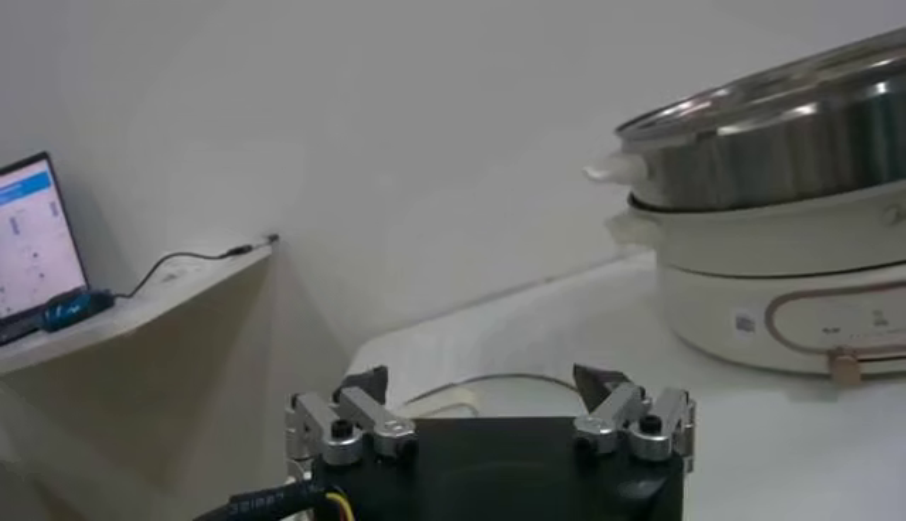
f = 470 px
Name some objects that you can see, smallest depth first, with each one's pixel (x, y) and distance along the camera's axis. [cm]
stainless steel steamer pot: [833, 122]; 28.5 cm
white electric cooker: [770, 204]; 31.8 cm
laptop: [40, 258]; 76.6 cm

